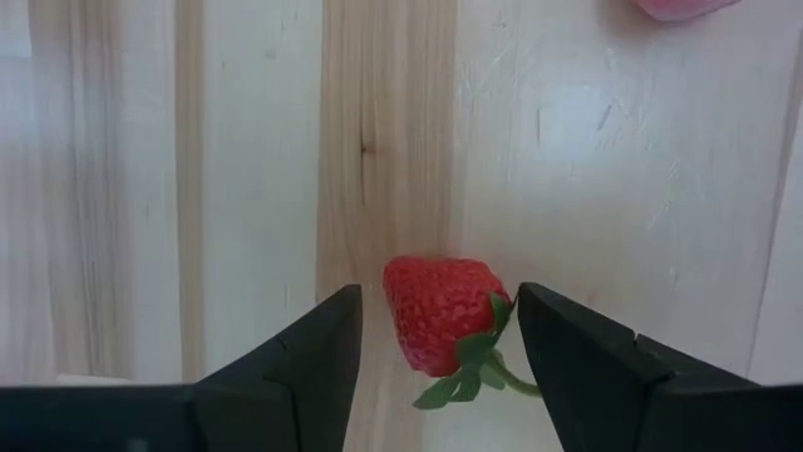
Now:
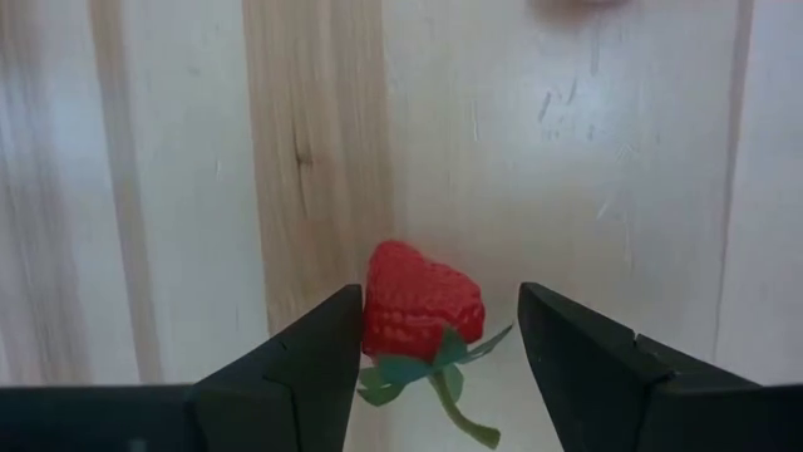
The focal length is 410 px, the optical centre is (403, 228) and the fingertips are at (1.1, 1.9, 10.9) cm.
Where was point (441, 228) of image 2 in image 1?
[495, 227]
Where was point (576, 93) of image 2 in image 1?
[636, 108]
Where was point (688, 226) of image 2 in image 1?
[732, 246]
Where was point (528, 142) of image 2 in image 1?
[586, 151]
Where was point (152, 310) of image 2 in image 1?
[200, 290]
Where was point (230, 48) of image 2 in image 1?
[307, 36]
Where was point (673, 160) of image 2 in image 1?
[723, 181]
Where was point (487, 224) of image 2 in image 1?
[539, 227]
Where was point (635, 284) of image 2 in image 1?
[676, 298]
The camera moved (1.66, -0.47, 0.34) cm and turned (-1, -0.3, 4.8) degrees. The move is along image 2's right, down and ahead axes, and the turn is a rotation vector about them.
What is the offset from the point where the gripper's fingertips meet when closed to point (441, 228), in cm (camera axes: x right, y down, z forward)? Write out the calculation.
Match in image 1: (495, 227)
Lens distortion: small
With the camera's turn undone = (495, 227) rotated by (1, 0.3, -4.8) degrees = (497, 212)
Parallax in x = 497 - 441 = 56 px
Pixels from centre = 497 - 403 = 94 px
Depth = (focal length * move right - pixels from centre * move ahead) / parallax = (410 * 1.66 - 94 * 0.34) / 56 = (680.6 - 31.96) / 56 = 648.64 / 56 = 11.6 cm
Right of the camera = (x - centre x) * depth / focal length = (441 - 403) * 11.6 / 410 = 1.1 cm
Down from the camera = (y - centre y) * depth / focal length = (228 - 228) * 11.6 / 410 = 0.0 cm
Offset = (right, down, depth) - fingertips = (1.1, 0.0, 11.6) - (1.1, 1.9, 10.9) = (0.0, -1.9, 0.7) cm
Between the fingers? maybe
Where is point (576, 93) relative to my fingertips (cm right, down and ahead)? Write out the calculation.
Match in image 1: (636, 108)
Lens distortion: small
With the camera's turn undone = (636, 108) rotated by (1, 0.3, -4.8) degrees = (629, 80)
Parallax in x = 629 - 576 = 53 px
Pixels from centre = 629 - 403 = 226 px
Depth = (focal length * move right - pixels from centre * move ahead) / parallax = (410 * 1.66 - 226 * 0.34) / 53 = (680.6 - 76.84) / 53 = 603.76 / 53 = 11.4 cm
Right of the camera = (x - centre x) * depth / focal length = (576 - 403) * 11.4 / 410 = 4.8 cm
Down from the camera = (y - centre y) * depth / focal length = (93 - 228) * 11.4 / 410 = -3.8 cm
Offset = (right, down, depth) - fingertips = (4.8, -3.8, 11.4) - (1.1, 1.9, 10.9) = (3.7, -5.7, 0.5) cm
Between the fingers? no
